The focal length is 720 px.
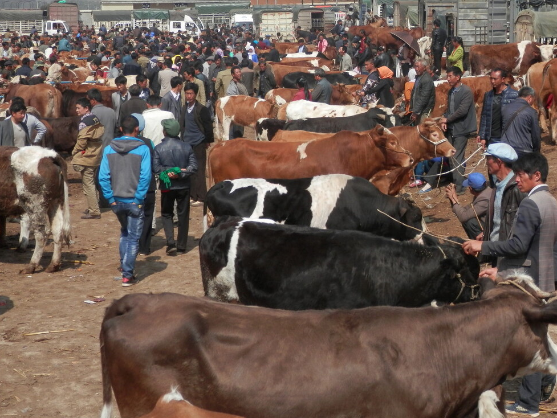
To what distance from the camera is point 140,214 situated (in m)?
8.71

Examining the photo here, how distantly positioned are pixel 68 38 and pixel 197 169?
3831cm

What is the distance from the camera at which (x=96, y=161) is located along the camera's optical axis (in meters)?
11.7

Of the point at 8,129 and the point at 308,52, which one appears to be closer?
the point at 8,129

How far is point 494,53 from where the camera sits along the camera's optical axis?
17958 mm

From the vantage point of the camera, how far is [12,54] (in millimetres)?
34528

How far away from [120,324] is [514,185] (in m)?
3.12

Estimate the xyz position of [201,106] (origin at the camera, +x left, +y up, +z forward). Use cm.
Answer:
(122, 162, 1147)

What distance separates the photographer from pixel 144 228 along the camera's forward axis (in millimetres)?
9996

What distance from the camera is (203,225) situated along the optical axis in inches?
352

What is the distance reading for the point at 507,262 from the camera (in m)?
5.16

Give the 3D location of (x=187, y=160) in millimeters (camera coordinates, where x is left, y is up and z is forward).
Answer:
(1219, 645, 9708)

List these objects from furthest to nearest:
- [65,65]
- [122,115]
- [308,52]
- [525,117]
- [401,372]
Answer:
[308,52], [65,65], [122,115], [525,117], [401,372]

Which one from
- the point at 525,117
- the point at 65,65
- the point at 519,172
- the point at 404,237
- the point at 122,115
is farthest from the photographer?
the point at 65,65

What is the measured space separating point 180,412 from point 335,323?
1.10m

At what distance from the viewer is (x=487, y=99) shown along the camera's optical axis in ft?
34.4

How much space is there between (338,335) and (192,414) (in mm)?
1032

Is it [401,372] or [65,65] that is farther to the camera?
[65,65]

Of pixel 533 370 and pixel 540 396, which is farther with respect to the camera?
pixel 540 396

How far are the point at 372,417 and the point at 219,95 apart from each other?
1494 cm

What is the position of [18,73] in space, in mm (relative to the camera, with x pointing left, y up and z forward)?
(7466, 3909, 20950)

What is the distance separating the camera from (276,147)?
988cm

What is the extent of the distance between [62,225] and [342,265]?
5184 millimetres
